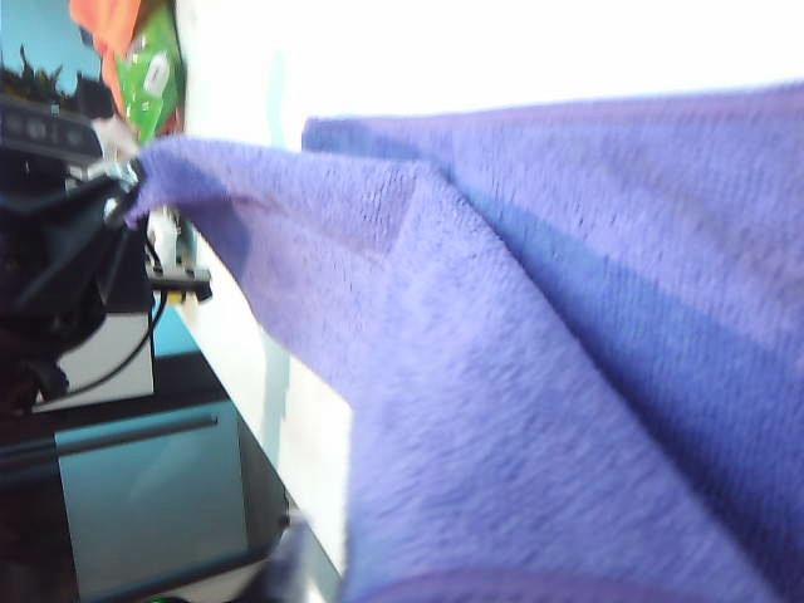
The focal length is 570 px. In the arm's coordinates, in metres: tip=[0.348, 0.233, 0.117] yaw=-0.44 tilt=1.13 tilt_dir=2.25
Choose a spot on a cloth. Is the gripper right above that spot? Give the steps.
Cloth: pixel (565, 376)
Spot straight below the gripper: (524, 482)
Gap right in the picture ≈ -0.014 m, ignoring height (the point only appears right of the landing spot because of the viewpoint)
Gap up in the picture ≈ 0.015 m
Picture right, in the arm's axes = (cos(yaw), sin(yaw)) = (cos(-0.44), sin(-0.44)) = (0.905, -0.426)
Picture up, in the arm's axes = (-sin(yaw), cos(yaw)) = (0.426, 0.905)
Move = gap right · picture right + gap up · picture up = -0.014 · (0.905, -0.426) + 0.015 · (0.426, 0.905) = (-0.006, 0.020) m
Goal = tip + move = (0.348, 0.233) + (-0.006, 0.020) = (0.342, 0.253) m
Length of the move = √((-0.006)² + 0.020²) = 0.021 m
Lined up (within 0.02 m)? 0.021 ≥ 0.02, so no
